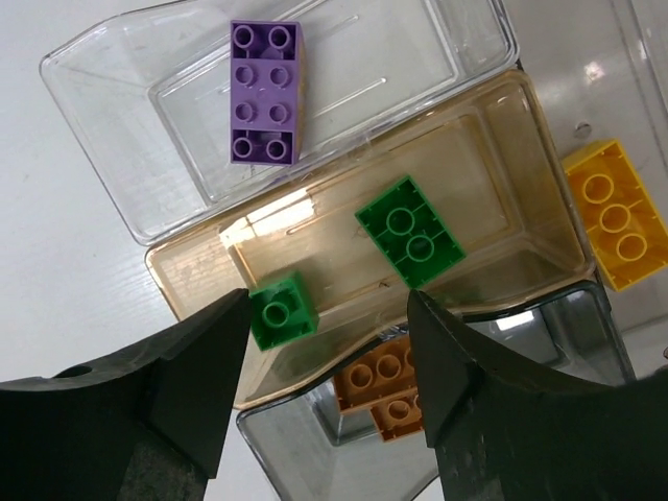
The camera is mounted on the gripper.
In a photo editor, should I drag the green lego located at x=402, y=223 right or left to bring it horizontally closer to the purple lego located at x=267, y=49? left
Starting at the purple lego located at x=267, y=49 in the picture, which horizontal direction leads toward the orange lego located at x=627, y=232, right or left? right
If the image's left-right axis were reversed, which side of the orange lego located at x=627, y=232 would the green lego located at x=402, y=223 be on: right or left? right
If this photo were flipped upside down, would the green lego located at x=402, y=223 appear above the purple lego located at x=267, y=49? yes
